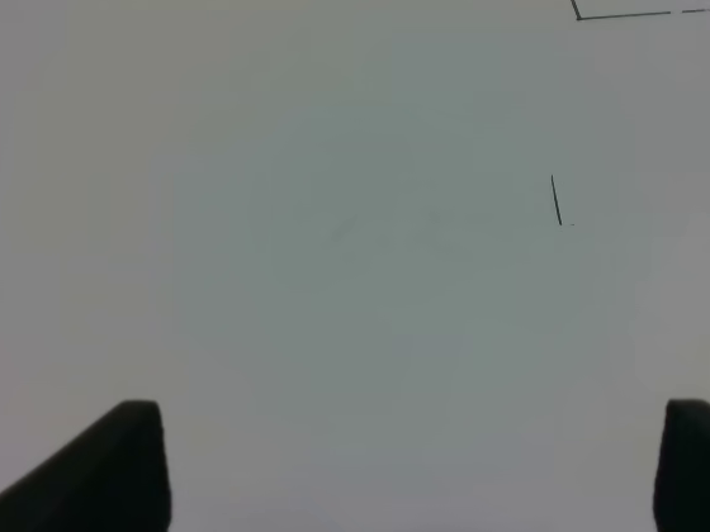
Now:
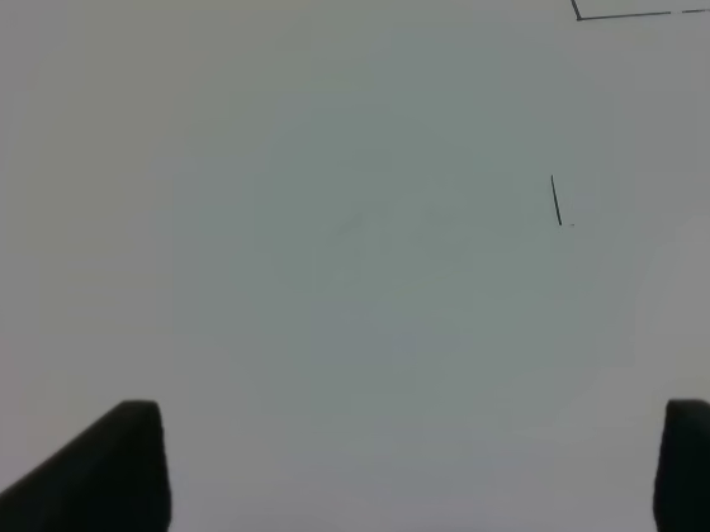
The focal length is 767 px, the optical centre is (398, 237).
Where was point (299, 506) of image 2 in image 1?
[298, 506]
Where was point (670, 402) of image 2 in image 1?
[670, 402]
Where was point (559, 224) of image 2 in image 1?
[559, 225]
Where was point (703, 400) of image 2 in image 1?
[703, 401]
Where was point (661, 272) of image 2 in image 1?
[660, 273]
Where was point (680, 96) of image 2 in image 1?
[680, 97]
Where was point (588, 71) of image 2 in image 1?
[588, 71]
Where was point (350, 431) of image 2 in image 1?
[349, 431]
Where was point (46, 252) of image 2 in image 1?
[44, 252]
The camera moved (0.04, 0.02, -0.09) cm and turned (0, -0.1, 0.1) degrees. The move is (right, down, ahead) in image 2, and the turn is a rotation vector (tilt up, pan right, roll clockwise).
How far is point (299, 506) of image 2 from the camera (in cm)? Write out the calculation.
Match in image 1: (298, 506)
Lens distortion: small
Corrected for the turn = (298, 506) rotated by (0, 0.1, -0.1) degrees = (300, 506)
Disparity in x = 300 − 299 = 1 px, too small to triangulate
Depth by eye ≈ 33.2 cm
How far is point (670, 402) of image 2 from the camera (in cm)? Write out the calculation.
Match in image 1: (670, 402)
Lens distortion: small
Corrected for the turn = (670, 402) rotated by (0, 0.1, -0.1) degrees = (672, 402)
Disparity in x = 672 − 670 = 2 px, too small to triangulate
Depth by eye ≈ 35.6 cm
